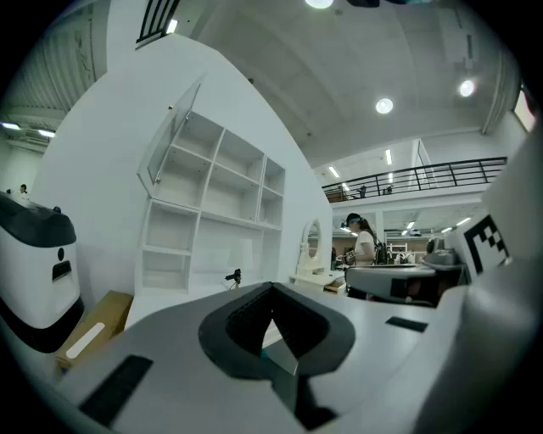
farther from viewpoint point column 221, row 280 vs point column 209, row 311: point column 221, row 280
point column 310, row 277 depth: 117.5 cm
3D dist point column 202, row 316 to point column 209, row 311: 0.5 cm
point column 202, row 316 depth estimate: 5.5 cm
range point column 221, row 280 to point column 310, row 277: 86.5 cm
